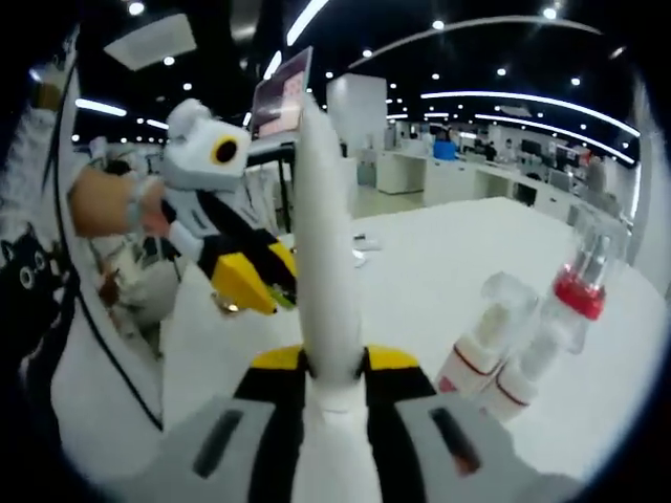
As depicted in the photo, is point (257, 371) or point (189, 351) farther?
point (189, 351)

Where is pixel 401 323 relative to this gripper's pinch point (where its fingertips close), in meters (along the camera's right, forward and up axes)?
(0.059, 0.093, -0.023)

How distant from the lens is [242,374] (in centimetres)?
16.5

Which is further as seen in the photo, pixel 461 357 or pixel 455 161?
pixel 455 161

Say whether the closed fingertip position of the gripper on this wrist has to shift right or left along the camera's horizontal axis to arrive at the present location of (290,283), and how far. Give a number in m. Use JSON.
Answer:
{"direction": "left", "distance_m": 0.047}

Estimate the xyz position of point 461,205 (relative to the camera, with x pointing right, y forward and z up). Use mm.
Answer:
(399, 606, 141)

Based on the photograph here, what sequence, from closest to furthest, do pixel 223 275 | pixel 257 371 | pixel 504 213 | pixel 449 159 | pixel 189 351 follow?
pixel 257 371 → pixel 223 275 → pixel 189 351 → pixel 504 213 → pixel 449 159

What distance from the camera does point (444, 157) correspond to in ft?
7.868

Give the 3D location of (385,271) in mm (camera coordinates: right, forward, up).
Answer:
(71, 310, -31)

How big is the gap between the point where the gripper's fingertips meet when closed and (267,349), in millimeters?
111

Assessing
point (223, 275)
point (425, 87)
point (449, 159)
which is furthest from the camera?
point (425, 87)

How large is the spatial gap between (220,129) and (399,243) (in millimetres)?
334

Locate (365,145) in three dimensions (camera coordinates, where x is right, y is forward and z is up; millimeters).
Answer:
(563, 3841, 2014)

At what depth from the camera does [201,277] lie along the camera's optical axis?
0.307 meters

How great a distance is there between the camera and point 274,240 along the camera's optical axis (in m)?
0.187

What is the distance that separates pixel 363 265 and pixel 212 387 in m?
0.257

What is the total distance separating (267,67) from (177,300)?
4.123 m

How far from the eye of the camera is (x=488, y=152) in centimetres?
369.7

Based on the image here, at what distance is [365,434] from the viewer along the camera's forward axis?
0.119 meters

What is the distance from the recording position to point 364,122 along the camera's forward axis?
365.0 cm

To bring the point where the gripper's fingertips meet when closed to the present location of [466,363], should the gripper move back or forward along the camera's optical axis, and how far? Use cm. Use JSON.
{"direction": "back", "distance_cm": 4.0}

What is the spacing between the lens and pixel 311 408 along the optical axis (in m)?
0.140

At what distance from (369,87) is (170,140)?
14.825 ft

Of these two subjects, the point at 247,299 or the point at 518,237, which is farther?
the point at 518,237

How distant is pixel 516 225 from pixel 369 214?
7.158 feet

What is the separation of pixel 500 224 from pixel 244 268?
2.000 feet

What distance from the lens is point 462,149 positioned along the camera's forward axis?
400.8cm
